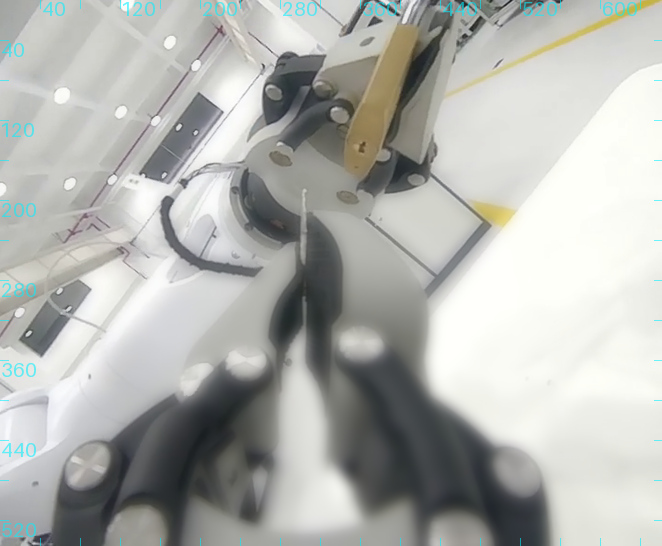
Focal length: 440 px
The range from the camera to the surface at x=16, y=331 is 6.0 m.
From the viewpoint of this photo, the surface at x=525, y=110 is 3.0 m away.
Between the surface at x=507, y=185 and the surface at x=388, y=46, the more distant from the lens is the surface at x=507, y=185.
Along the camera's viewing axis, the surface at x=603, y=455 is 0.3 m out.
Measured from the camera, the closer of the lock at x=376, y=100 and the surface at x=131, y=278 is the lock at x=376, y=100.
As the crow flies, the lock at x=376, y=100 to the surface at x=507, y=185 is 2.6 m.
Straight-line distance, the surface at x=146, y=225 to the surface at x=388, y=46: 6.9 m.
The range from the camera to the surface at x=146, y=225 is 6.4 m.
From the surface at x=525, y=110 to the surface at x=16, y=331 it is 6.9 m.
